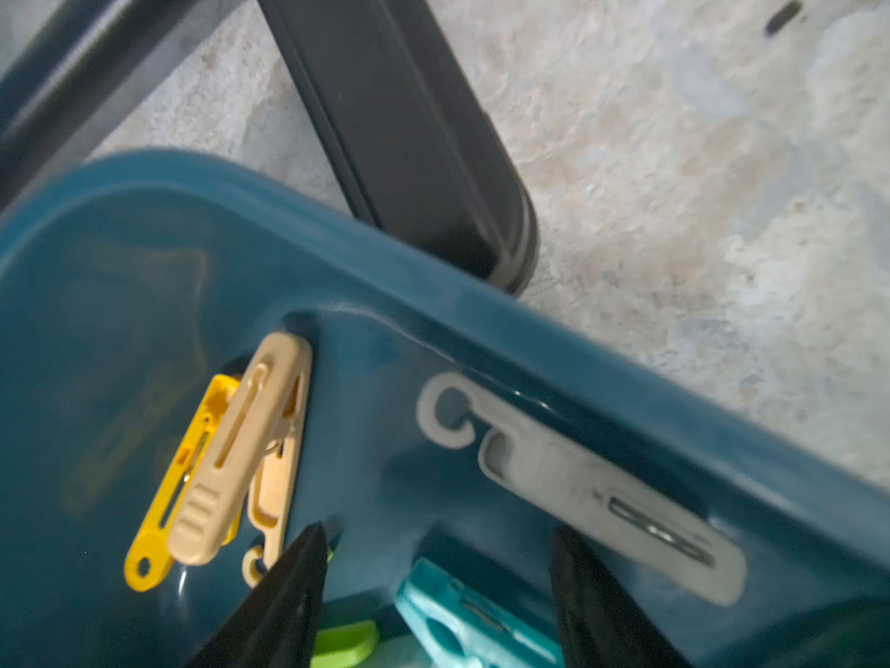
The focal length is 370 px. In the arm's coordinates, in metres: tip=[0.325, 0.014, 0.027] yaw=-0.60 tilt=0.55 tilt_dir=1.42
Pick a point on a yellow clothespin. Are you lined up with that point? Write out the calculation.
Yellow clothespin: pixel (163, 521)
Where the gripper would land: (457, 525)
Offset right in the image ~ -0.079 m
Offset up in the image ~ 0.002 m
Image right, in the arm's axes = (cos(yaw), sin(yaw)) = (cos(-0.60), sin(-0.60)) = (0.825, -0.565)
Image up, in the arm's axes = (-sin(yaw), cos(yaw)) = (0.565, 0.825)
Move = offset right * image right + offset up * image up = -0.079 * (0.825, -0.565) + 0.002 * (0.565, 0.825) = (-0.064, 0.046) m
New position = tip + move = (0.325, 0.014) + (-0.064, 0.046) = (0.261, 0.060) m
Distance to move = sqrt((-0.064)**2 + 0.046**2) = 0.079 m
Lined up (within 0.02 m)? 0.079 >= 0.02, so no
